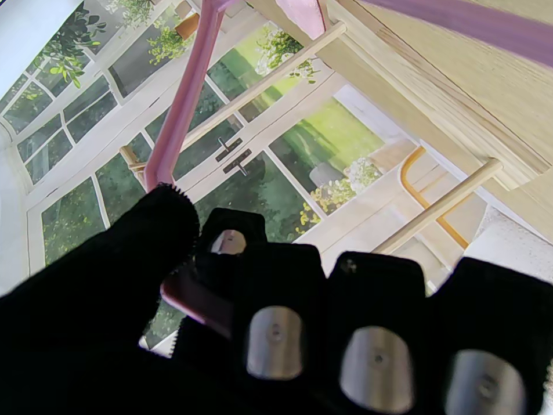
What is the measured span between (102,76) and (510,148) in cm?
96.4

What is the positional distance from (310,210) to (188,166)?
300 millimetres

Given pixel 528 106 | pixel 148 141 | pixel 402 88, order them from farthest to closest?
pixel 148 141
pixel 402 88
pixel 528 106

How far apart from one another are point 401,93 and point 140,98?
0.66 m

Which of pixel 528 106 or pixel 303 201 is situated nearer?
pixel 528 106

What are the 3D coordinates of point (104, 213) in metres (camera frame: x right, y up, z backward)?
(-0.395, -0.013, -0.705)

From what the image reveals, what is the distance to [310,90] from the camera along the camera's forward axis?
689 millimetres

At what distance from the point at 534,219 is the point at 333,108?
0.40 meters

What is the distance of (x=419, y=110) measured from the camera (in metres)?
0.40

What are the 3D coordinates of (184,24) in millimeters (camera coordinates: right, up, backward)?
(-241, 479, -816)

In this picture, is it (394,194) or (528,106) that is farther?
(394,194)

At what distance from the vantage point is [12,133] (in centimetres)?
88.8

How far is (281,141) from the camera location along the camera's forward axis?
655 millimetres

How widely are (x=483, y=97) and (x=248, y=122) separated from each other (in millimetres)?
484

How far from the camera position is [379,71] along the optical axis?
41.6cm

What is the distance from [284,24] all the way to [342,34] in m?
0.20

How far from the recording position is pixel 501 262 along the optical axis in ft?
1.54

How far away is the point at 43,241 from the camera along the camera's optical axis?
0.71 metres

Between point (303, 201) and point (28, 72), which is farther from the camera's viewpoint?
point (28, 72)

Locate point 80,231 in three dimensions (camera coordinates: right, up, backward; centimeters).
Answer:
(-44.9, -5.4, -70.0)

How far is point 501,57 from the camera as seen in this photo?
249 mm

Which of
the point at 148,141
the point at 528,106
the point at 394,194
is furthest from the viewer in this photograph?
the point at 148,141

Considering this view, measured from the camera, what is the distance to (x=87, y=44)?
933mm
